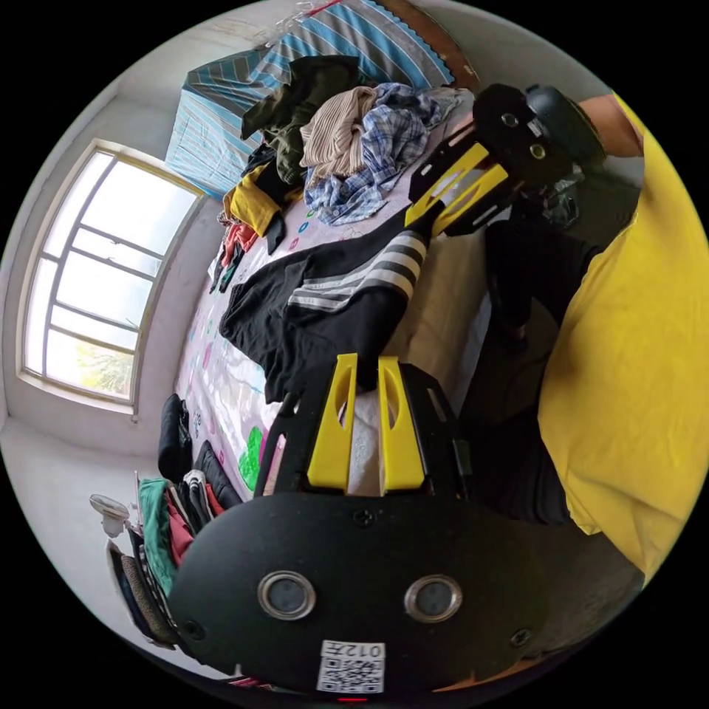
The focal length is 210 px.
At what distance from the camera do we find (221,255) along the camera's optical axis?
1083mm

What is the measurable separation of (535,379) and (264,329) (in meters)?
0.916

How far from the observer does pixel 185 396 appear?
3.364 ft

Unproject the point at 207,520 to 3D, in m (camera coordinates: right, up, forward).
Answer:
(-0.348, -0.363, 0.309)

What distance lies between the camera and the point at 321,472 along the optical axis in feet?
0.210

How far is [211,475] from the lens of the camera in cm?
46.1

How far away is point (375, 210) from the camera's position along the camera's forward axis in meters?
0.303

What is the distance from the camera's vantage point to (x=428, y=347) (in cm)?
25.2

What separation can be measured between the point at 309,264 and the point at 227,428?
0.467m

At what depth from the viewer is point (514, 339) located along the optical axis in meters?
0.668

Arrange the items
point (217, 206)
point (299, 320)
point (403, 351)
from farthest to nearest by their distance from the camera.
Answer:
point (217, 206), point (299, 320), point (403, 351)

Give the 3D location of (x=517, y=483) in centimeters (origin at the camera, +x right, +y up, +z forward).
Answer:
(23.7, -18.3, 22.4)

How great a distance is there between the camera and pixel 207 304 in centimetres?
105.0

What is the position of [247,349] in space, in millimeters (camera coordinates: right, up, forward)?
(-272, 28, 458)

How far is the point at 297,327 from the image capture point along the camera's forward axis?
1.074 ft

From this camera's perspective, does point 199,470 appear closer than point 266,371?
No

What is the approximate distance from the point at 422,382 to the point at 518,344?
2.681 feet

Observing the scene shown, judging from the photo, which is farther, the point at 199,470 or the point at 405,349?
the point at 199,470

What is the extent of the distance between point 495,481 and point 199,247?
2274 millimetres

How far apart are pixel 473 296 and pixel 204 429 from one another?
940mm

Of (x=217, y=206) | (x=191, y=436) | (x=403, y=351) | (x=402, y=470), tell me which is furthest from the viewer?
(x=217, y=206)

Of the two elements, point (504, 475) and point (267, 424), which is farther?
point (267, 424)

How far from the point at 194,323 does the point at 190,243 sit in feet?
2.527
